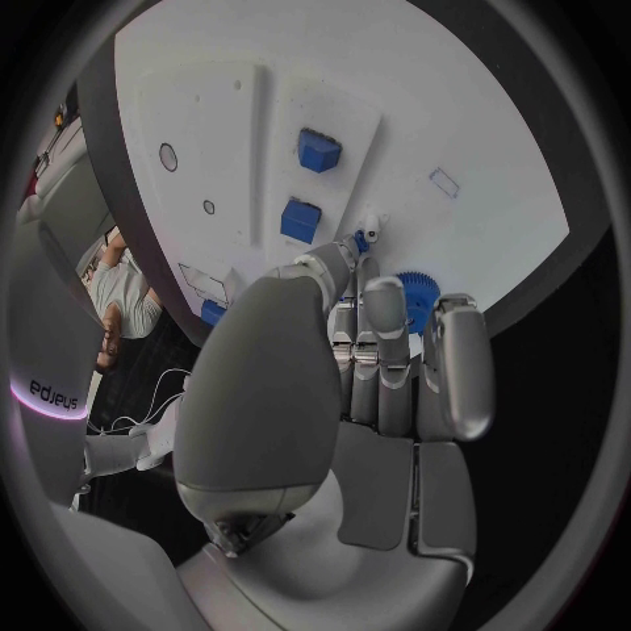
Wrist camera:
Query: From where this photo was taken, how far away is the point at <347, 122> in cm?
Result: 7
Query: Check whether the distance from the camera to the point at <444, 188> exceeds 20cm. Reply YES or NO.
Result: NO
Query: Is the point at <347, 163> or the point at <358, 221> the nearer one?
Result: point at <347, 163>
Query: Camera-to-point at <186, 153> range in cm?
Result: 9
